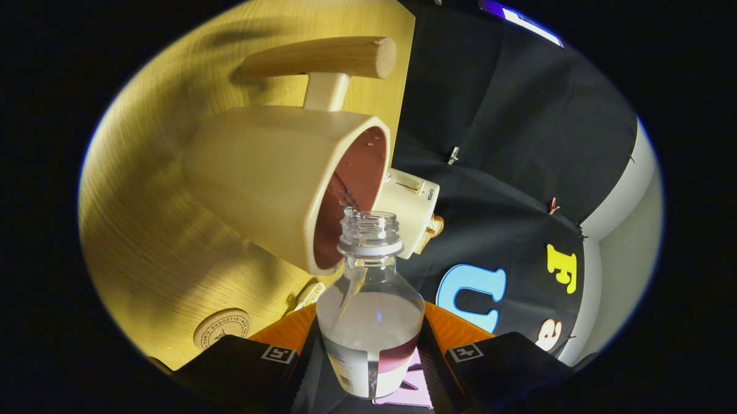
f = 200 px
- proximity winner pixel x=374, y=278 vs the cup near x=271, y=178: cup near x=271, y=178
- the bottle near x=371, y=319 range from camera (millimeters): 82
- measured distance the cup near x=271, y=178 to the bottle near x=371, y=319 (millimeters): 83
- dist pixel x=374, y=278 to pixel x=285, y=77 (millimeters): 186
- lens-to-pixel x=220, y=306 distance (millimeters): 137
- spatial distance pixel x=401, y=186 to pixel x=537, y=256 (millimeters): 912
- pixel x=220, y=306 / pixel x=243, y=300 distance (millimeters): 40
